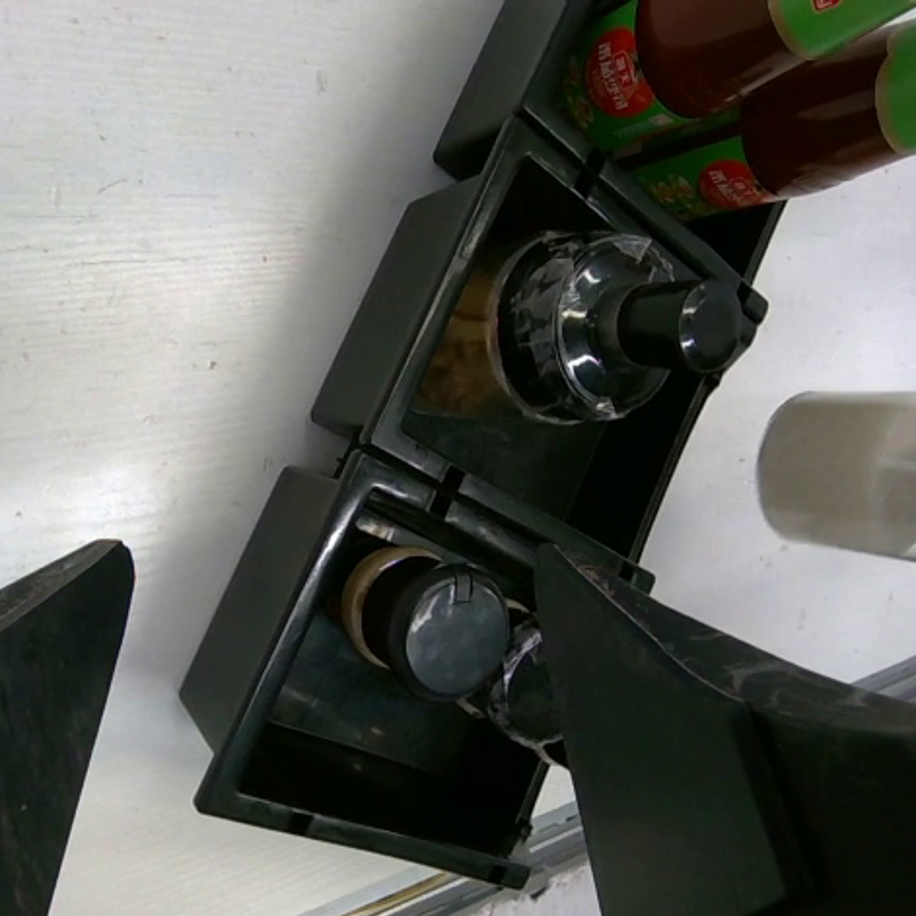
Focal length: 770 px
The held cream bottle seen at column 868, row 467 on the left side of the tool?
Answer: no
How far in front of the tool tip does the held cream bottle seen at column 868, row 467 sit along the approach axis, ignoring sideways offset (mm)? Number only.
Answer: 95
